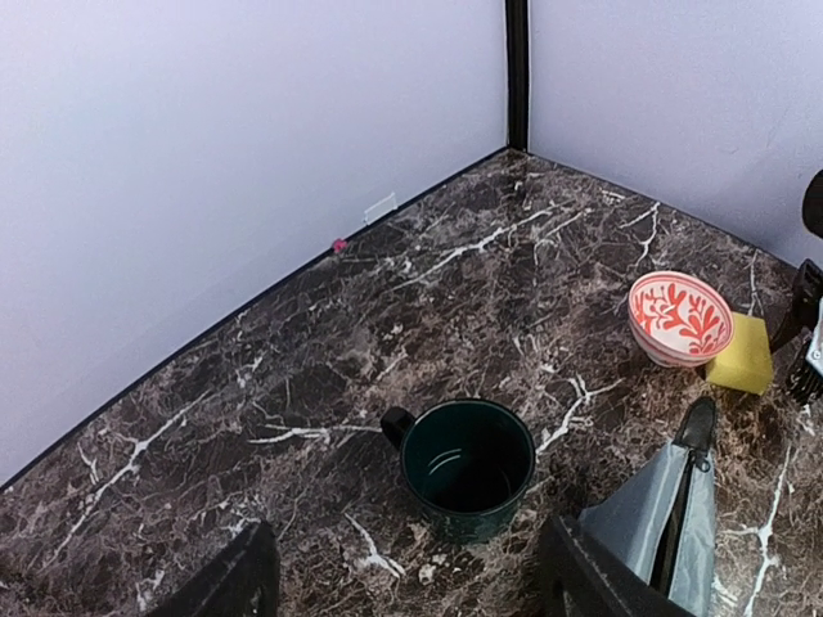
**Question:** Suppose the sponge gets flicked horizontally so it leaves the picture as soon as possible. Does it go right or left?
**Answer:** Right

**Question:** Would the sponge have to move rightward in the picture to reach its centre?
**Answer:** No

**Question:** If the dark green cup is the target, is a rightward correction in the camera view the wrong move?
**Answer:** No

